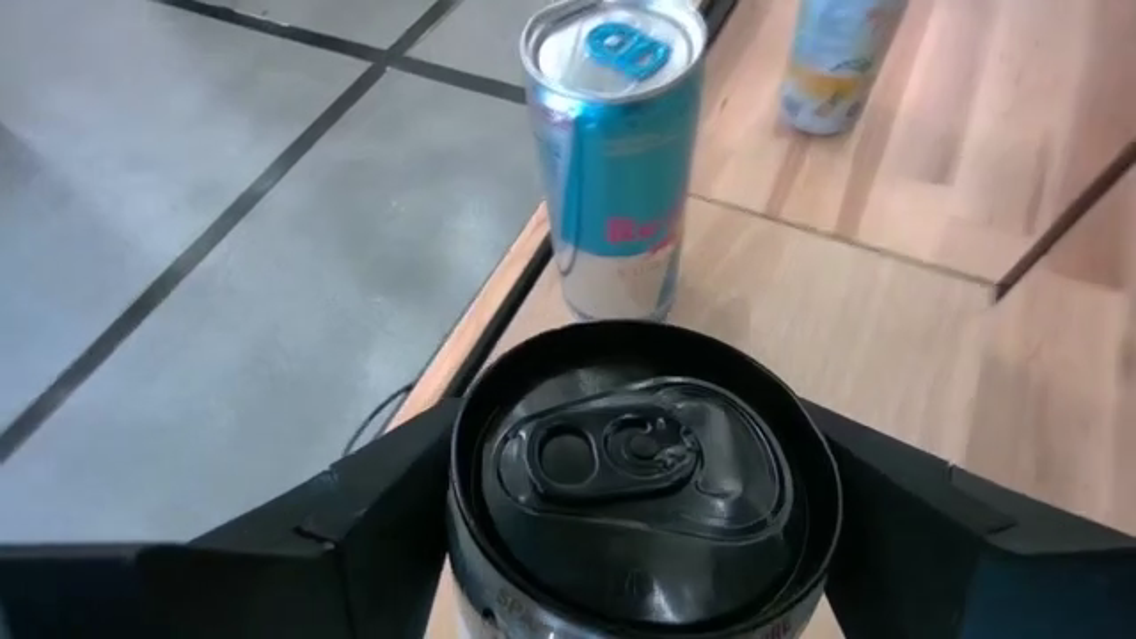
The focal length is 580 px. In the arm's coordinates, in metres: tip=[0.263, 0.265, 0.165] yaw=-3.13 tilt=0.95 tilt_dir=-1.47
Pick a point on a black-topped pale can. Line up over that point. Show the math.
Black-topped pale can: at (641, 471)
Where the gripper would land: (625, 425)
Error right in the picture ~ 0.003 m
Error up in the picture ~ -0.017 m
Picture right, in the arm's axes = (cos(yaw), sin(yaw)) = (cos(-3.13), sin(-3.13)) = (-1.000, -0.012)
Picture up, in the arm's axes = (-sin(yaw), cos(yaw)) = (0.012, -1.000)
Move = error right * picture right + error up * picture up = 0.003 * (-1.000, -0.012) + (-0.017) * (0.012, -1.000) = (-0.003, 0.017) m
New position = tip + move = (0.263, 0.265) + (-0.003, 0.017) = (0.260, 0.282) m
Distance to move = sqrt((-0.003)**2 + 0.017**2) = 0.017 m
Lined up to begin with (within 0.02 m)? 0.017 < 0.02, so yes
